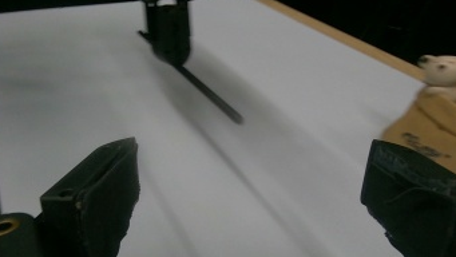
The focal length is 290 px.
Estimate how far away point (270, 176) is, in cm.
25.4
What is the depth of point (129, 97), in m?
0.322
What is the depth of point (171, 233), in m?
0.205
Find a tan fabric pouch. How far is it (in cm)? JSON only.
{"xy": [452, 131], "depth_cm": 22.3}
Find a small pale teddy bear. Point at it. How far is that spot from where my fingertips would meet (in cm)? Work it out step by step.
Where the fingertips would meet: pixel (244, 158), depth ≈ 11.2 cm
Small pale teddy bear: pixel (447, 70), depth ≈ 21.9 cm
Forward = object depth - fingertip depth = 21.9 - 11.2 = 10.7 cm
Right of the fingertips ≈ 16.3 cm
Down from the fingertips ≈ -6.1 cm
Total distance = sqrt(forward^2 + right^2 + down^2) = sqrt(10.7^2 + 16.3^2 + (-6.1)^2) = 20.4 cm
